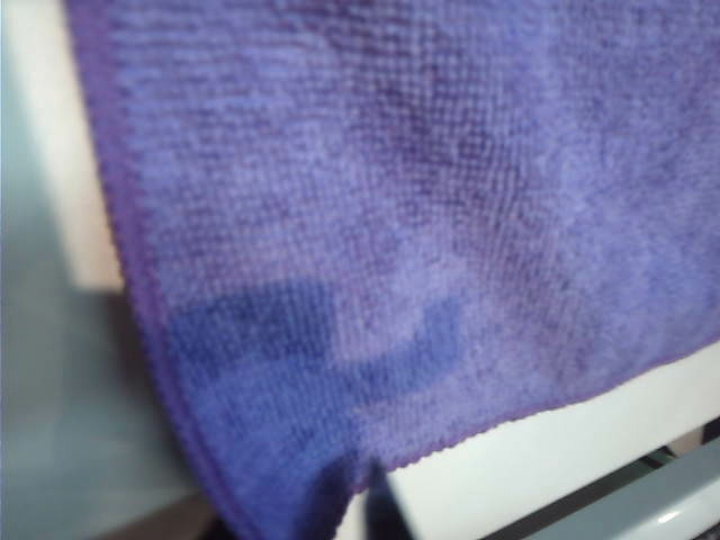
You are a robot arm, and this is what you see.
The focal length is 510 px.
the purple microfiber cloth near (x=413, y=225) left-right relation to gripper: right
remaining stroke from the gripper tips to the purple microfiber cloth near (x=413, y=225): 1.9 centimeters
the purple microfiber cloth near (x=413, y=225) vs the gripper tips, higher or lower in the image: higher
